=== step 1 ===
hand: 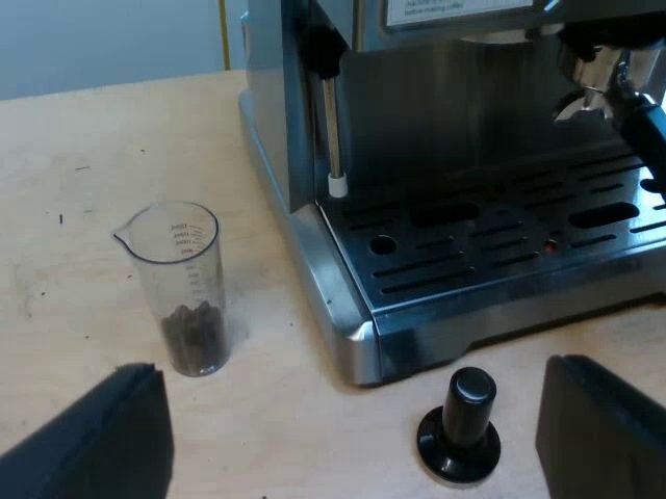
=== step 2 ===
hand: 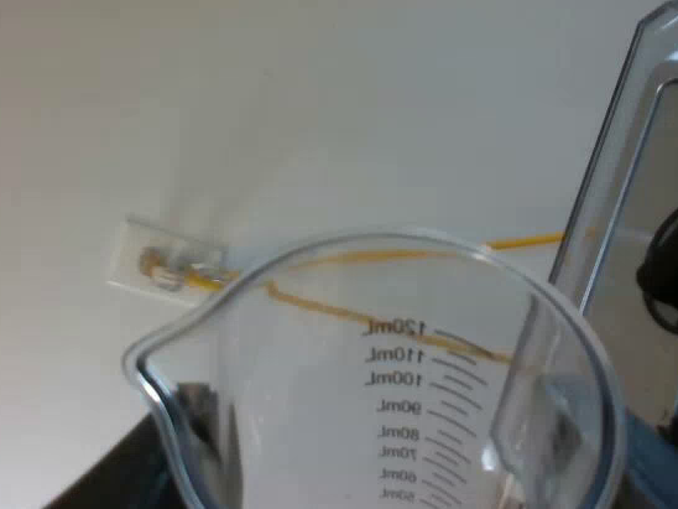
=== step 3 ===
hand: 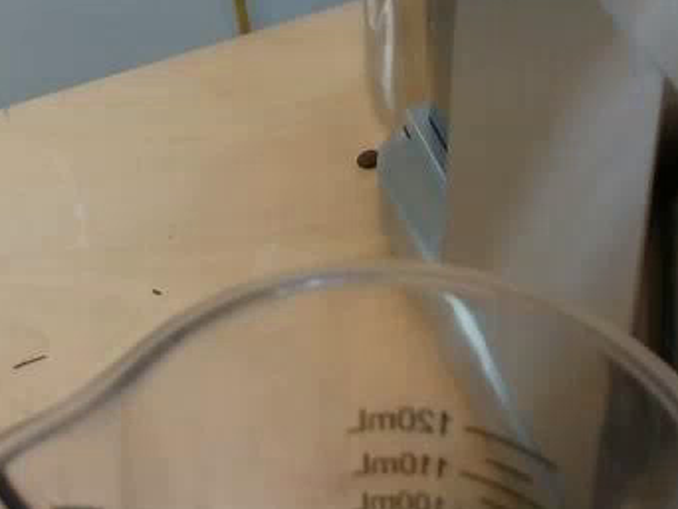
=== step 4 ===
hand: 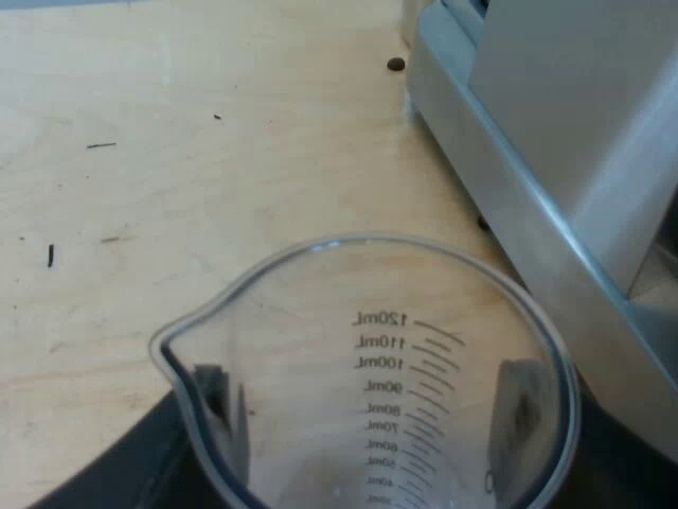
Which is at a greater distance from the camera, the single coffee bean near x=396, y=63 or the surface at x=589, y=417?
The single coffee bean near x=396, y=63.
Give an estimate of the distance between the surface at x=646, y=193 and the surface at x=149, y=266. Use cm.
17.6 centimeters.
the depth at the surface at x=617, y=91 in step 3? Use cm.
25.1 centimeters.
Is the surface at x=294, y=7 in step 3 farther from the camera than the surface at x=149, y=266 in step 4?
Yes.
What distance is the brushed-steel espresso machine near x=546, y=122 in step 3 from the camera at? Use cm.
29.1 centimeters.
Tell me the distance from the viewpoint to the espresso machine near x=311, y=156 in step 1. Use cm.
43.3 centimeters.
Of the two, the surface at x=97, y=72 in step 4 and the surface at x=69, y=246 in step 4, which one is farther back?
The surface at x=97, y=72 in step 4.
